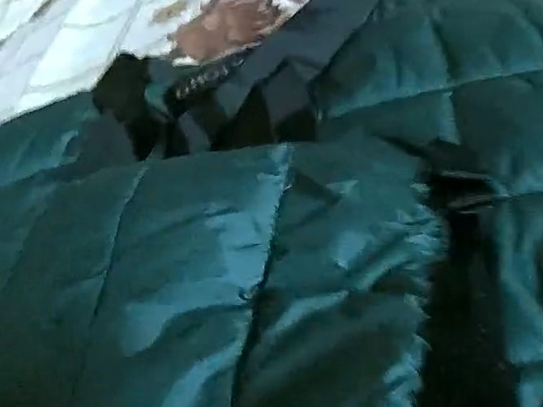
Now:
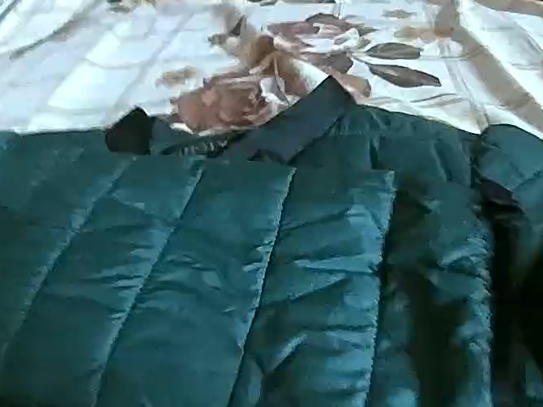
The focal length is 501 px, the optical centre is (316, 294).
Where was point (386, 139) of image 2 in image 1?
[448, 9]
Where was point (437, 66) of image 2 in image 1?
out of view
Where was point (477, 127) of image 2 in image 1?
out of view
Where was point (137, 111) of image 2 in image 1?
[126, 60]
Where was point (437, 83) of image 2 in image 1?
out of view
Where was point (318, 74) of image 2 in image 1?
out of view
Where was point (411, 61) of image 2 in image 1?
out of view
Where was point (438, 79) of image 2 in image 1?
out of view
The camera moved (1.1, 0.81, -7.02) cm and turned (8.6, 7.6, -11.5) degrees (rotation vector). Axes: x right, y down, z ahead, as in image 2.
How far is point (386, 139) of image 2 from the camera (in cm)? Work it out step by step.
Same point in image 1: (448, 9)
Lens distortion: too large to triangulate
Depth ≈ 26.9 cm
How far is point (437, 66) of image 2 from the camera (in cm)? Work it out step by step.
Same point in image 1: out of view, so can't triangulate
Depth ≈ 39.8 cm
